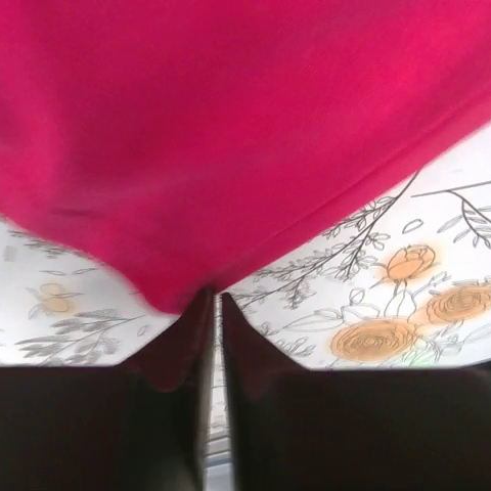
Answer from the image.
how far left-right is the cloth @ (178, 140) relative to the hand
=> left by 1.0 cm
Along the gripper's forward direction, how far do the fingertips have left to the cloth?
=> about 1.0 cm
